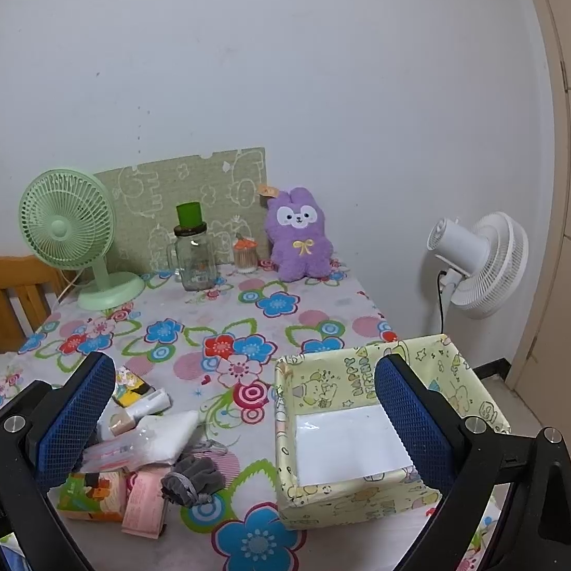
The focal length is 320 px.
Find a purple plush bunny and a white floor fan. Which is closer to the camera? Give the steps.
Purple plush bunny: pixel (294, 225), depth ≈ 69.3 cm
White floor fan: pixel (487, 257), depth ≈ 62.4 cm
Comparison: 62.4 < 69.3
Answer: white floor fan
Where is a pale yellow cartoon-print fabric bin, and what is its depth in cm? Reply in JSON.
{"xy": [331, 379], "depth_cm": 31.6}
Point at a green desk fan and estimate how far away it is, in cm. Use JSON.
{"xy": [66, 213], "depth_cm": 54.1}
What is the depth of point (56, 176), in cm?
52.0
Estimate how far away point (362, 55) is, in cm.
63.7
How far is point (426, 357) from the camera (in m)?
0.31
